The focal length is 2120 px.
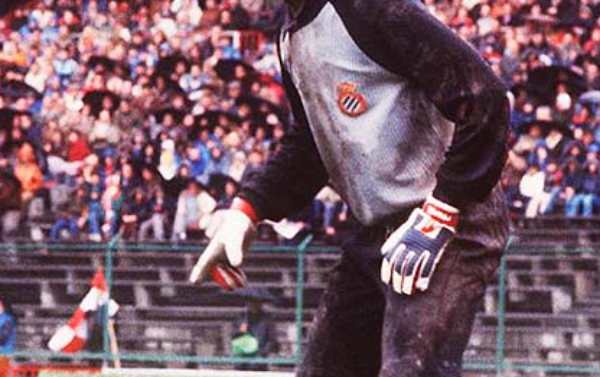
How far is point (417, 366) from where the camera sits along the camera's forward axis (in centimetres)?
512

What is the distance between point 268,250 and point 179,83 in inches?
316

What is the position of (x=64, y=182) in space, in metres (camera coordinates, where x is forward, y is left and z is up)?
(24.45, 2.71, 0.07)

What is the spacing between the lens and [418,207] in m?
5.36

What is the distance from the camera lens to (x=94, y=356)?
59.4 ft

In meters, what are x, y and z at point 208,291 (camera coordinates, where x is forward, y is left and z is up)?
(17.85, 0.77, -0.86)

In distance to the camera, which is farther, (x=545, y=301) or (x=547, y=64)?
(x=547, y=64)

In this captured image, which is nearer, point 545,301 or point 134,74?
point 545,301

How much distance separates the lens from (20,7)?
28.9 meters

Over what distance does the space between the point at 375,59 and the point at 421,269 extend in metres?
0.55

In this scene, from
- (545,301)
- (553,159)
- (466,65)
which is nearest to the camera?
(466,65)

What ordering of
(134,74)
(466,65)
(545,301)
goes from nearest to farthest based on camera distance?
(466,65) → (545,301) → (134,74)

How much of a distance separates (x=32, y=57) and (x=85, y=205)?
435 cm

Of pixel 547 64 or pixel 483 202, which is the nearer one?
pixel 483 202

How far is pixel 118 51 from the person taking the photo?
26.8m

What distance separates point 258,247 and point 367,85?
13160 millimetres

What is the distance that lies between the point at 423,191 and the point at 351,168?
0.20 metres

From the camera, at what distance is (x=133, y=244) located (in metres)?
18.1

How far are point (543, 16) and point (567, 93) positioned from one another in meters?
2.00

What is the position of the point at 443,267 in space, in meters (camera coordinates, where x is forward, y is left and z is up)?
(5.20, -0.35, -0.20)

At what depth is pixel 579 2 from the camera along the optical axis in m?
24.8

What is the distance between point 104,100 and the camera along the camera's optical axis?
25704 millimetres

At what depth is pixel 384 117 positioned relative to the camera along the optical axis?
17.5 ft
